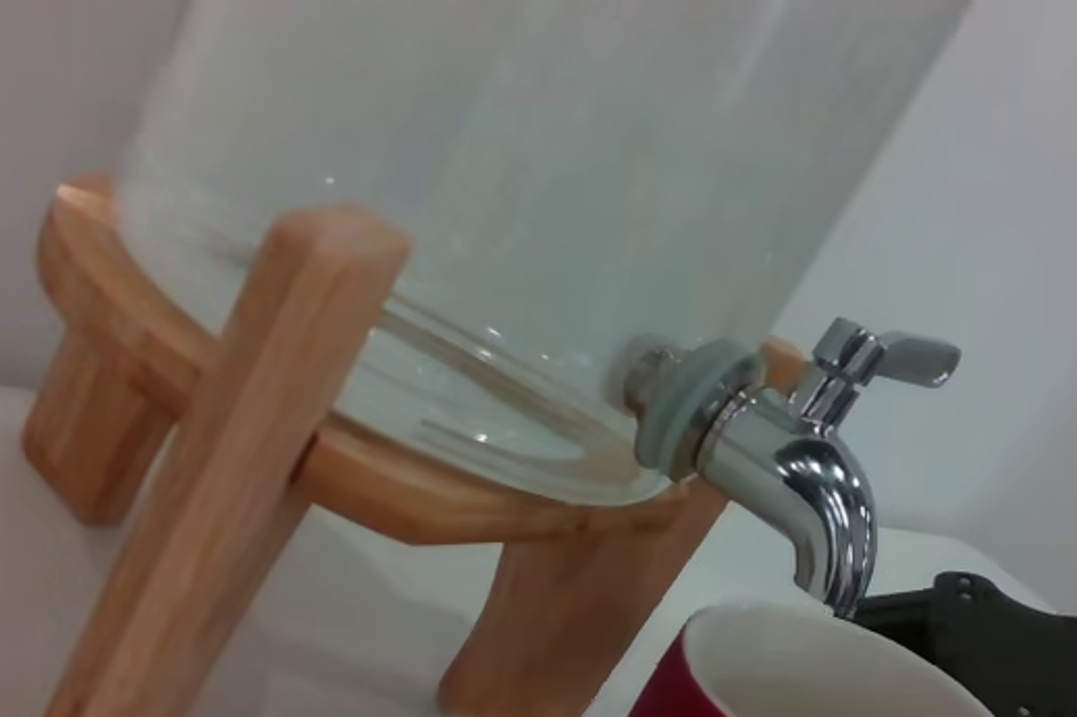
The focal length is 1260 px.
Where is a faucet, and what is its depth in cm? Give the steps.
Position in the image: (762, 445)
Opposite edges: (626, 371), (859, 465)
Apparent size = √((859 - 626)² + (465 - 371)²) = 251 px
True size ≈ 5.1 cm
Distance = focal length · true size / apparent size = 1260 · 5.1 / 251 = 25.6 cm
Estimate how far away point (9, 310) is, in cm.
38.4
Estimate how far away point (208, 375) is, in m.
0.20
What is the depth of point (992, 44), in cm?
59.8
